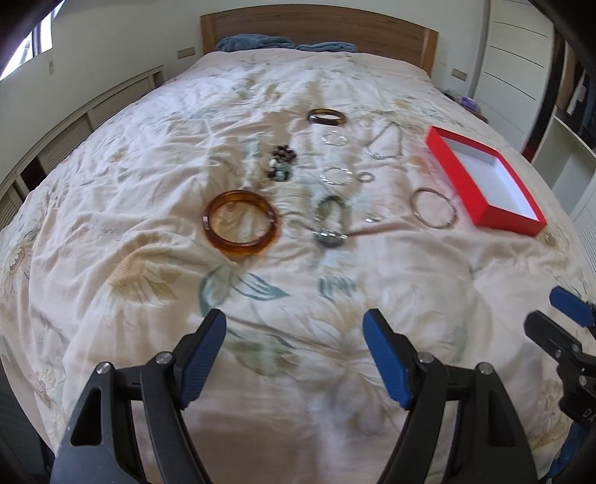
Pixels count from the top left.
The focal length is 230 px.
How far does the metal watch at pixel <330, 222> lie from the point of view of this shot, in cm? about 23.1 centimetres
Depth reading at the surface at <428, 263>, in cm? about 18.9 centimetres
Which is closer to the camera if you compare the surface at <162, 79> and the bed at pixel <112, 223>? the bed at pixel <112, 223>
